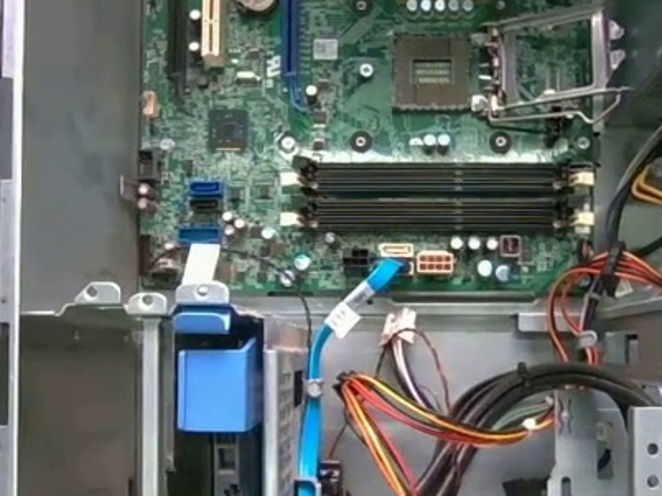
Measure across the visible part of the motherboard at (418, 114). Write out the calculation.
True size ≈ 24.0 cm
Edges: (142, 114), (596, 114)
Apparent size = 596 - 142 = 454 px
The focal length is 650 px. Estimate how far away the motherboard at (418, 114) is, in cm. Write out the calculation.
Distance from the camera = focal length * true size / apparent size = 650 * 24.0 / 454 = 34.4 cm
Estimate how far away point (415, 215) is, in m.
0.34
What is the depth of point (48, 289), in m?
0.27
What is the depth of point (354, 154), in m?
0.35
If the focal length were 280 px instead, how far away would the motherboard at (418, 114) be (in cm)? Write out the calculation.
Distance from the camera = focal length * true size / apparent size = 280 * 24.0 / 454 = 14.8 cm
